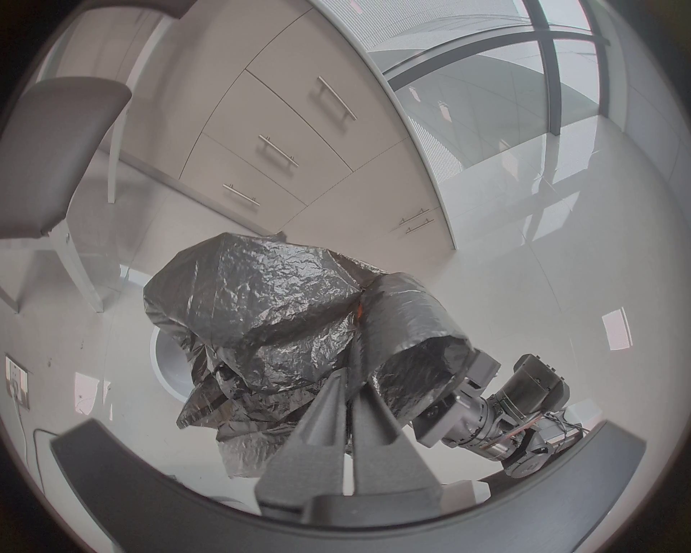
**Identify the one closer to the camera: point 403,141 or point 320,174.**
Pretty sure it's point 403,141.

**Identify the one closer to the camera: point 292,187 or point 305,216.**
Pretty sure it's point 292,187.

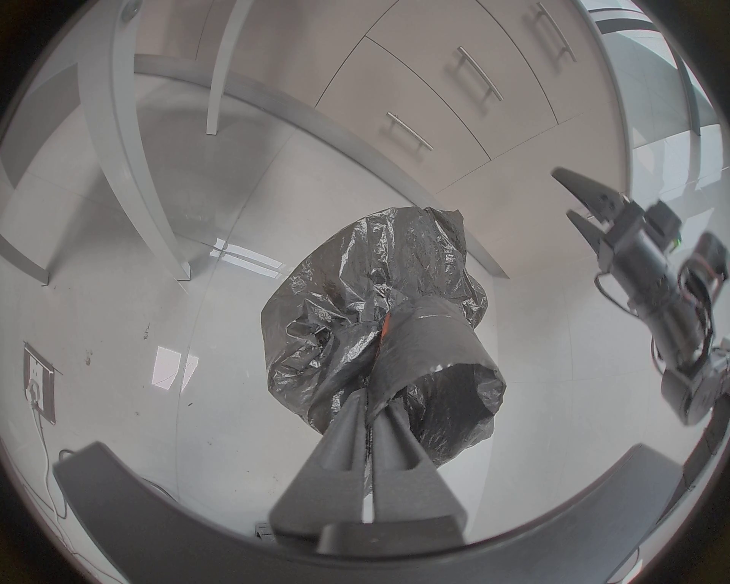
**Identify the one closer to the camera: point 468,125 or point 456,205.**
Pretty sure it's point 468,125.

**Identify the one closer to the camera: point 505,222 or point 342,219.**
Pretty sure it's point 342,219.

